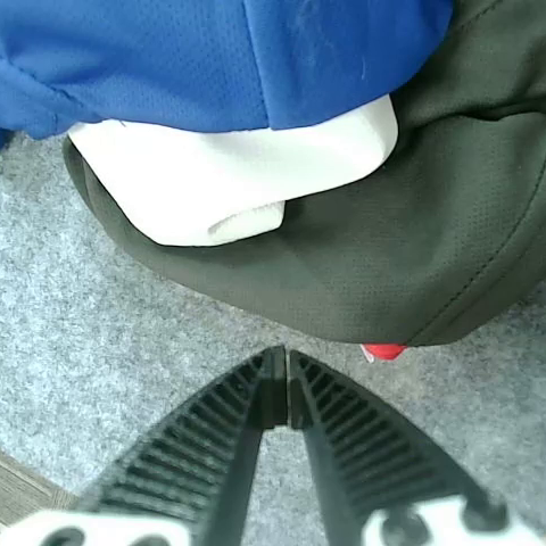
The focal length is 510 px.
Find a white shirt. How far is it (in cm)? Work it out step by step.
Position in the image: (238, 171)
Edges: (105, 187), (382, 163)
Size in pixels = sqrt((382 - 105)^2 + (187 - 163)^2) = 278 px
True size: about 8.5 cm
Distance = focal length * true size / size in pixels = 510 * 8.5 / 278 = 15.6 cm
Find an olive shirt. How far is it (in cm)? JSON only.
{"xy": [464, 228], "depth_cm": 14.2}
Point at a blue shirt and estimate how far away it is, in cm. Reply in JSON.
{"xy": [238, 58], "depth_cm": 10.9}
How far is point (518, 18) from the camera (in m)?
0.138
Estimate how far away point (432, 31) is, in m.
0.130
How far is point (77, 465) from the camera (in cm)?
23.9
